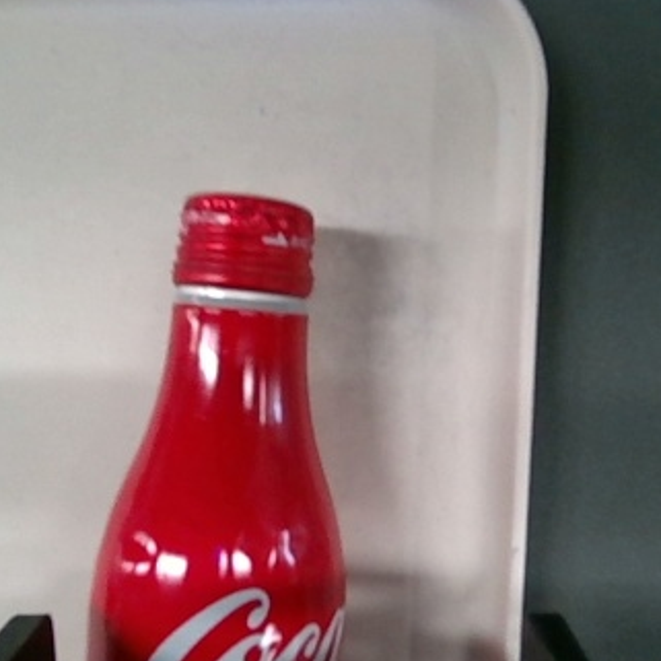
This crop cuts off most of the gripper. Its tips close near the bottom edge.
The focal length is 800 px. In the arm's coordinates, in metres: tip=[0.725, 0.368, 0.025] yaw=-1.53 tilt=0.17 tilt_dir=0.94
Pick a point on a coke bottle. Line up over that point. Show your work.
Coke bottle: pixel (219, 583)
Going straight down, the gripper lands at: (280, 629)
Error right in the image ≈ -0.008 m
Error up in the image ≈ 0.013 m
Image right, in the arm's axes = (cos(yaw), sin(yaw)) = (cos(-1.53), sin(-1.53)) = (0.041, -0.999)
Image up, in the arm's axes = (-sin(yaw), cos(yaw)) = (0.999, 0.041)
Move = error right × image right + error up × image up = -0.008 × (0.041, -0.999) + 0.013 × (0.999, 0.041) = (0.013, 0.009) m
Goal = tip + move = (0.725, 0.368) + (0.013, 0.009) = (0.738, 0.377) m
Length of the move = √(0.013² + 0.009²) = 0.016 m
Lined up already (within 0.02 m)? 0.016 < 0.02, so yes
